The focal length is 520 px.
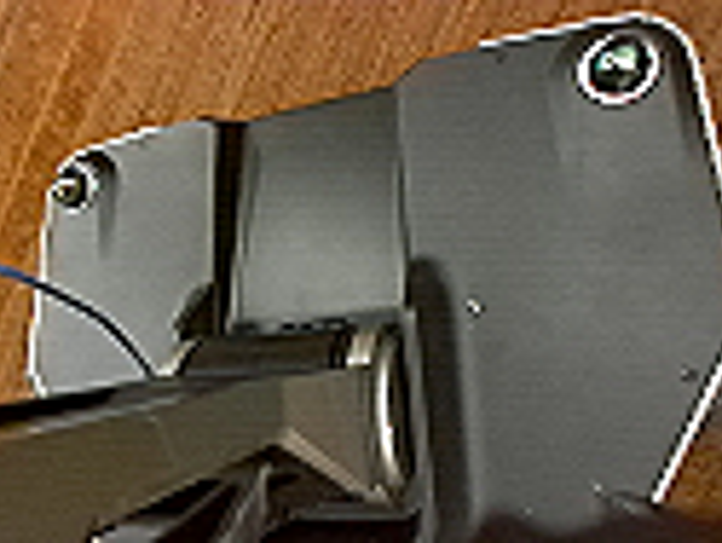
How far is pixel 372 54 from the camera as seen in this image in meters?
0.742

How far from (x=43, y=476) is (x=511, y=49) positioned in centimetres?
42.4

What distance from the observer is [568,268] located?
0.383 metres

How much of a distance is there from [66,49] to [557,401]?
1.011 meters

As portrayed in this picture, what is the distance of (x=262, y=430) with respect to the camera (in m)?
0.231

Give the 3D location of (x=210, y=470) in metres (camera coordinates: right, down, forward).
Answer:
(-0.055, 0.073, 0.191)

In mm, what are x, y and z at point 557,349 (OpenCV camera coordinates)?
(140, 56, 374)

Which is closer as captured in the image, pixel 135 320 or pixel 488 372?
pixel 488 372

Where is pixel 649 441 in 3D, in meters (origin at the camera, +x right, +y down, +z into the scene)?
(0.190, 0.113, 0.347)

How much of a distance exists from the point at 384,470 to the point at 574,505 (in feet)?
0.451

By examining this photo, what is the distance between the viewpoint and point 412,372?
38.9 centimetres

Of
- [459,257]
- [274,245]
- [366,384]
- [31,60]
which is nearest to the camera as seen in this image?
[366,384]

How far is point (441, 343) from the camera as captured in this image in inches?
15.46

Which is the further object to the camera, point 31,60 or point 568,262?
point 31,60

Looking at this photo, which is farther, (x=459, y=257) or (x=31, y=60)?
(x=31, y=60)

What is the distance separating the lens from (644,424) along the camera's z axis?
35.0 cm

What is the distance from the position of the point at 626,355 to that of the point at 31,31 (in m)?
1.128

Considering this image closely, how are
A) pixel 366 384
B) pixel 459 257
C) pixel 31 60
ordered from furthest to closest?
1. pixel 31 60
2. pixel 459 257
3. pixel 366 384

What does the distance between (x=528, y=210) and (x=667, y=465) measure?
0.195 metres

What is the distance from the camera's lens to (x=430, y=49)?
0.714 meters

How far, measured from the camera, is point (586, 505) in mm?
350

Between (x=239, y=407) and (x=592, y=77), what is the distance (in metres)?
0.351

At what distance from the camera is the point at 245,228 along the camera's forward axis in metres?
0.523
